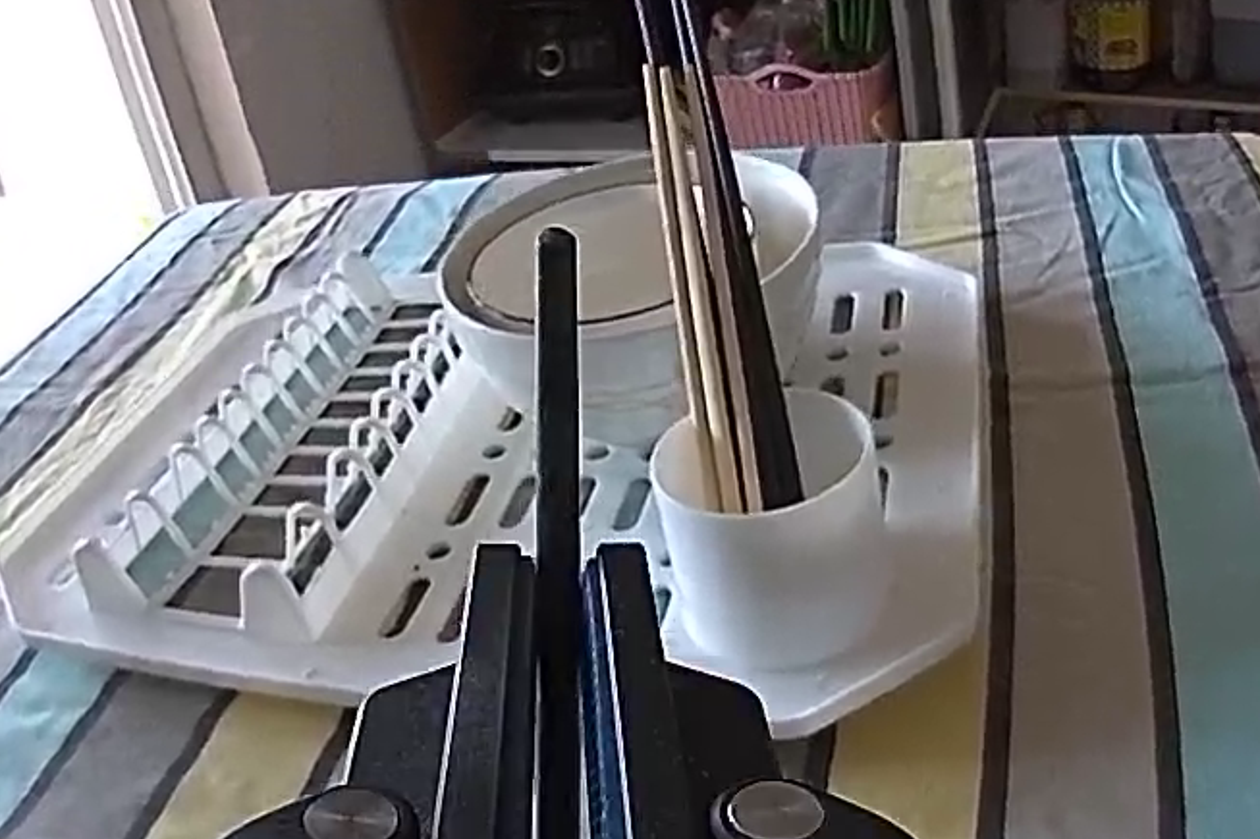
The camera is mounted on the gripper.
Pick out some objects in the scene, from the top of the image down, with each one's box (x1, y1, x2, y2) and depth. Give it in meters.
- pink plastic basket: [716, 60, 905, 147], 1.382 m
- white bowl: [438, 152, 820, 451], 0.417 m
- white cup: [650, 390, 891, 675], 0.326 m

